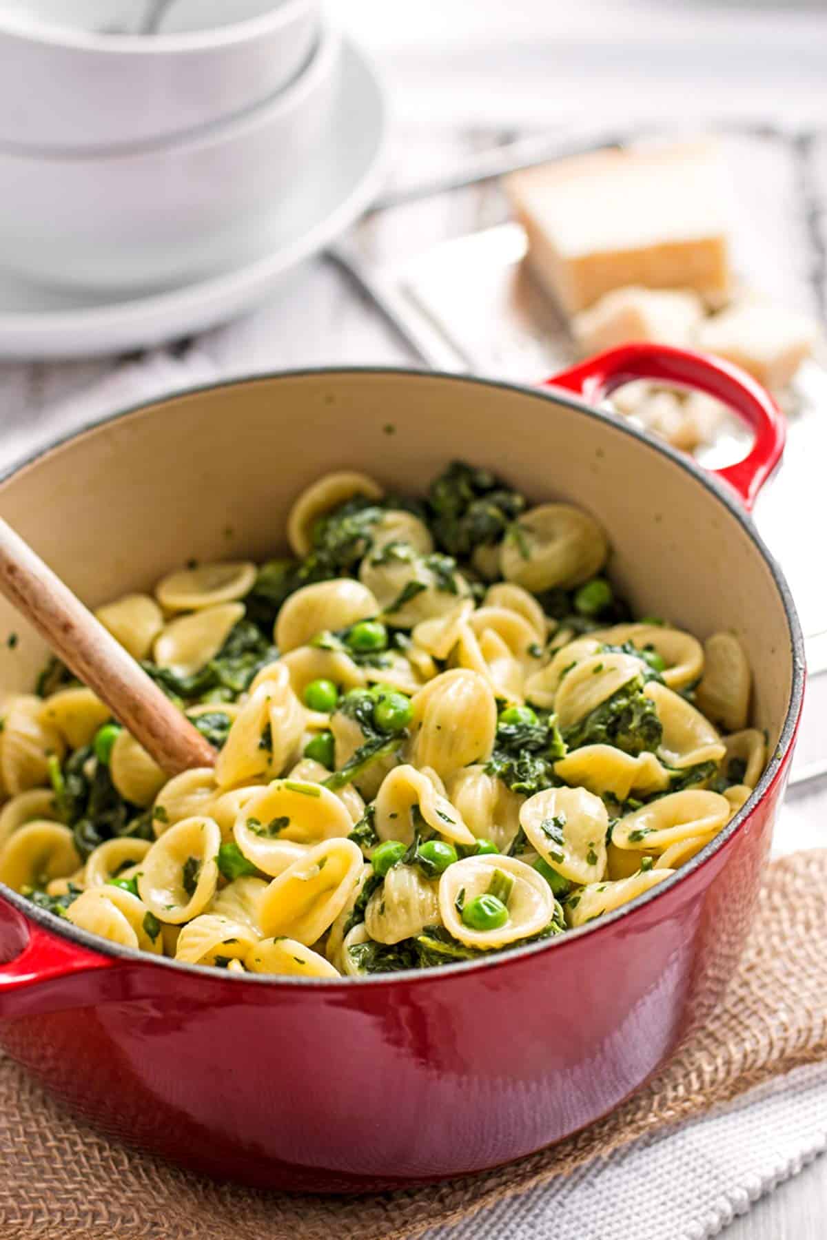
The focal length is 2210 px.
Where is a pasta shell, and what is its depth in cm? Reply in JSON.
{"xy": [263, 733], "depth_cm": 60.6}
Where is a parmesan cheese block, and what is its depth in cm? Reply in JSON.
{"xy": [625, 222], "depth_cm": 84.9}
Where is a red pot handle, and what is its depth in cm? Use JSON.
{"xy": [696, 378], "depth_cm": 66.4}
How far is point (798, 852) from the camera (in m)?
0.643
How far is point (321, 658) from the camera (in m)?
0.639
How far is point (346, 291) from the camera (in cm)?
87.9
